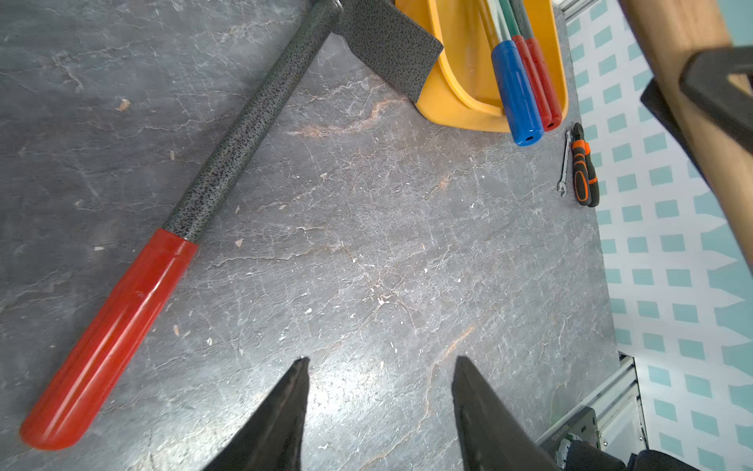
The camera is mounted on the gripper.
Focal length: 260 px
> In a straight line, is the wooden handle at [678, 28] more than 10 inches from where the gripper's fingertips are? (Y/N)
N
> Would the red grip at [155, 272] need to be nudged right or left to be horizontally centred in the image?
right
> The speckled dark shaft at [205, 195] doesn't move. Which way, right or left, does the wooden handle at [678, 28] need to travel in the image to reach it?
left
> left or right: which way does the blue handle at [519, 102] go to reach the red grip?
left
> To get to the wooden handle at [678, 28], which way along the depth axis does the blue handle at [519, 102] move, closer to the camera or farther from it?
closer
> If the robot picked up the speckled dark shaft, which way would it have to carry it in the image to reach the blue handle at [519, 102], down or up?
up
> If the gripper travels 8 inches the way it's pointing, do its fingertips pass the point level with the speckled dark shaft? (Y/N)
Y
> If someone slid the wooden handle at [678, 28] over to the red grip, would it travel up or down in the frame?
down
